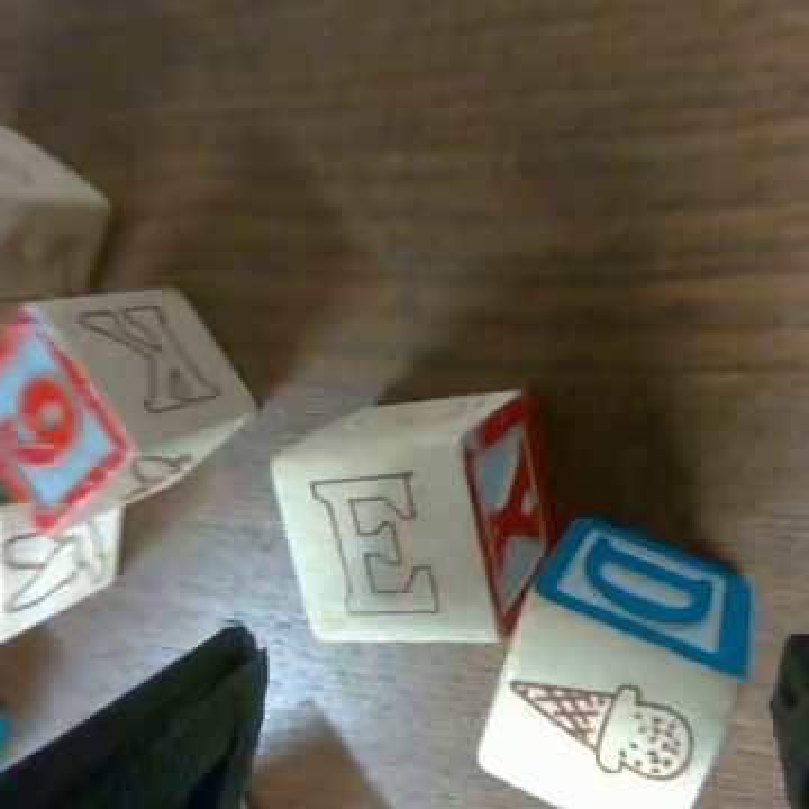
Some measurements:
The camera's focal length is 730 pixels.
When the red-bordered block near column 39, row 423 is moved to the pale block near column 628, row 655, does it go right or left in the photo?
Right.
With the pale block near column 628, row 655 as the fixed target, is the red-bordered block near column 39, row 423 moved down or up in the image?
Down.
